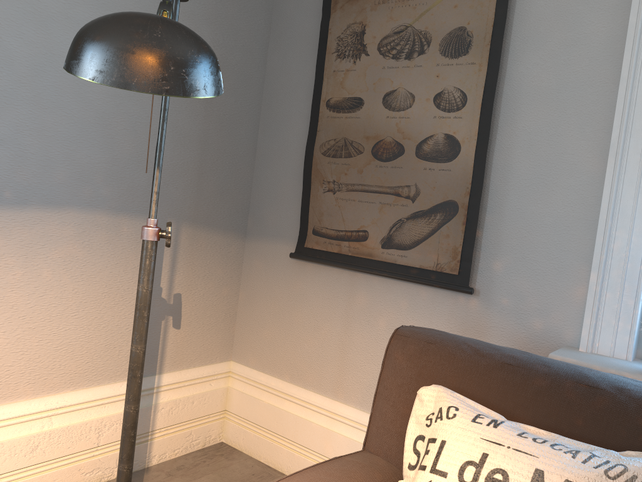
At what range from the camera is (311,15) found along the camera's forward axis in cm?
232

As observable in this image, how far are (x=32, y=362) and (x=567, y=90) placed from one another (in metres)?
1.90

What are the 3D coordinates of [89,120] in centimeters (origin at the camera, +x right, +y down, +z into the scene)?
(-77, -39, 186)

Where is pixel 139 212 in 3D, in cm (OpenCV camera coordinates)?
(-67, -9, 205)

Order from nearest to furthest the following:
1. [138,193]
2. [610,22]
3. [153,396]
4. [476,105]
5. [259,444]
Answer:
[610,22] < [476,105] < [138,193] < [153,396] < [259,444]

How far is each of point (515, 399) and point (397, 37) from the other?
1368 millimetres

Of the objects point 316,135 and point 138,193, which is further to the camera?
point 316,135

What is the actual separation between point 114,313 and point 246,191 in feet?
2.56

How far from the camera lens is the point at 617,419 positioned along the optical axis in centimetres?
105

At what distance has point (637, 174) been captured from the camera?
61.2 inches

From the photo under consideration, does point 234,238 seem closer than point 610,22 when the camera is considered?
No

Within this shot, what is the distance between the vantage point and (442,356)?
1.28 meters

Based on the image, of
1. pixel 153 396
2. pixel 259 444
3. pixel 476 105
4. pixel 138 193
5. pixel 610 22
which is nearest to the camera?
pixel 610 22

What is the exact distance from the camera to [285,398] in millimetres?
2297

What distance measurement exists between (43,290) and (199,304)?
667mm

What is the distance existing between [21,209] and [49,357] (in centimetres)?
50

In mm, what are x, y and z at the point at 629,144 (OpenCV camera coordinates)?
(871, -263, 1571)

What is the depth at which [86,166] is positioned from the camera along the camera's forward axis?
187 cm

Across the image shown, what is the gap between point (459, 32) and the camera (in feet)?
6.14

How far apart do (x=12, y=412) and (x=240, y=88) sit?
1.47 meters

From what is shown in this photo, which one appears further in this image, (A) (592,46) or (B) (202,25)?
(B) (202,25)

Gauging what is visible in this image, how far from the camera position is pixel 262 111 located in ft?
8.10

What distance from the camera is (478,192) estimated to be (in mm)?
1817
